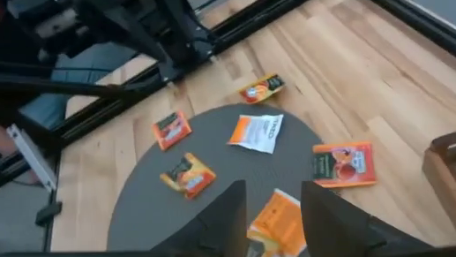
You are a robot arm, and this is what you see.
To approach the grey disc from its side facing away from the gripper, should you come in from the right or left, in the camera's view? left
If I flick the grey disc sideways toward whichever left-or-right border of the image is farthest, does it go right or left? right
